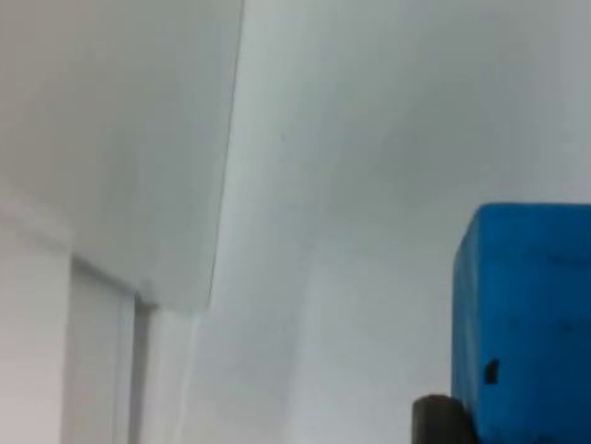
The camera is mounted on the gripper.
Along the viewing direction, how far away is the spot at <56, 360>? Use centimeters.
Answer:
31.2
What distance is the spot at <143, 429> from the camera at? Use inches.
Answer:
11.9
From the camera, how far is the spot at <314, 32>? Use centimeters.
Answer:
34.2
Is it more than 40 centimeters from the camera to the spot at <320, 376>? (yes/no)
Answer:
No.
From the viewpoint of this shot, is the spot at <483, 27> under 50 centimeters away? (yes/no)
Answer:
Yes.
